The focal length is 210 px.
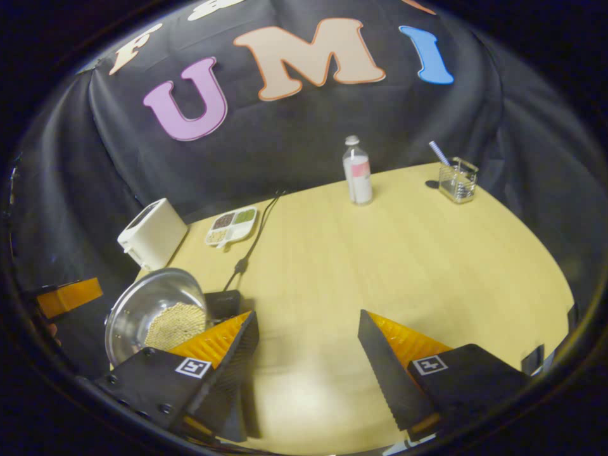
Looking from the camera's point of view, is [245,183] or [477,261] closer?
[477,261]

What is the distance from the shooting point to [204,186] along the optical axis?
0.667m

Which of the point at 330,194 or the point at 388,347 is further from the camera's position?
the point at 330,194

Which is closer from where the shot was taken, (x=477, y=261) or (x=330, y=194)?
(x=477, y=261)

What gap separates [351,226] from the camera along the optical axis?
471 mm

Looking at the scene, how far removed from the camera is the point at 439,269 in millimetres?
301

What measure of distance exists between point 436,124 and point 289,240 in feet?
2.105

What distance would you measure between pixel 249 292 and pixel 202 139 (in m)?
0.532

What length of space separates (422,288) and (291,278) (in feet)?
0.809

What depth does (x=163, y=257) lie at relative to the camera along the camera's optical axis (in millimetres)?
531

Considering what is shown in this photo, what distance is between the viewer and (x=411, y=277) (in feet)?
1.029

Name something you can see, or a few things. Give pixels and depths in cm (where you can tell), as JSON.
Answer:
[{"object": "wooden table", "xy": [408, 266], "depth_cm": 33.4}, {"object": "small bottle", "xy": [358, 171], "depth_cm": 46.1}, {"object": "pot", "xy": [133, 310]}, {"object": "wire holder", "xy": [457, 180]}]

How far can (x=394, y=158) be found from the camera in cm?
61.0

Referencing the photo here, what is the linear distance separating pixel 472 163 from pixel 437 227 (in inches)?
20.16

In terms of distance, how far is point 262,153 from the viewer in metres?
0.597

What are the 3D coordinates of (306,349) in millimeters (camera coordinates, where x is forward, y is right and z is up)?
(265, 3, -213)

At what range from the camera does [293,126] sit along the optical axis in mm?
535

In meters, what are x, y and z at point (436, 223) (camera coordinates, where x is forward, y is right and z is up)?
(0.392, 0.299, 0.014)
